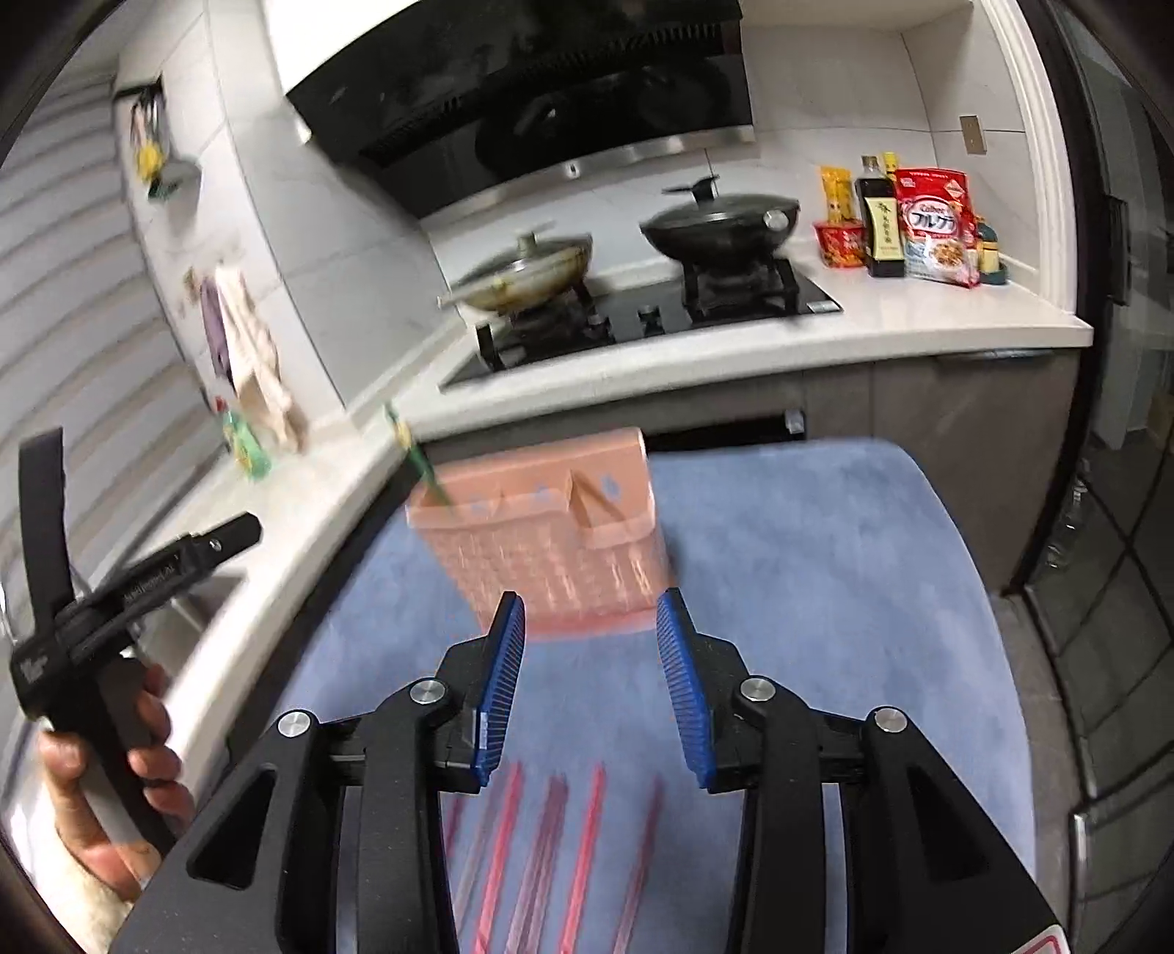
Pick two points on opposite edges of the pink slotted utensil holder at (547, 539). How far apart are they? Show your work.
Physical span ≈ 15.9 cm
Opposite edges: (518, 448), (556, 631)
Apparent span = √((556 − 518)² + (631 − 448)²) = 187 px
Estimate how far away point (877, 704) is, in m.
0.248
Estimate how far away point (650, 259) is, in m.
1.065
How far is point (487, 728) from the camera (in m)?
0.073
